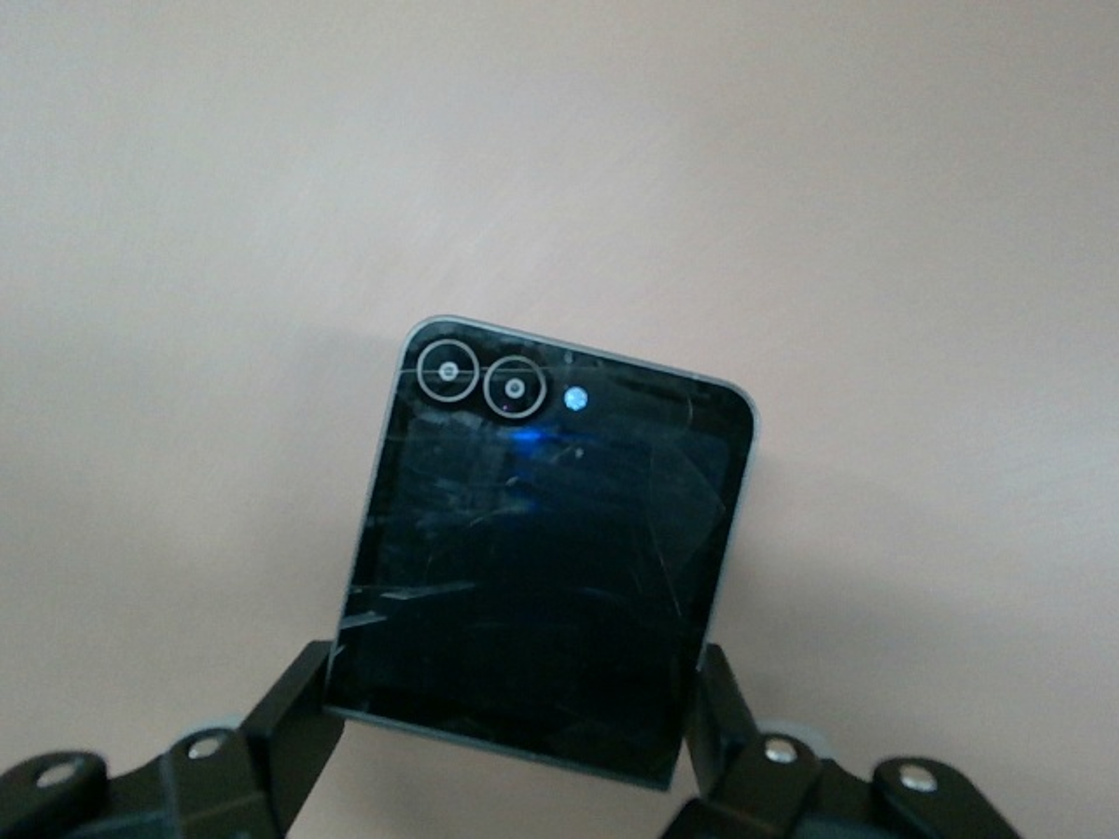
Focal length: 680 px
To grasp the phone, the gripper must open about 74 millimetres.
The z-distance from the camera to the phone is 138 millimetres.
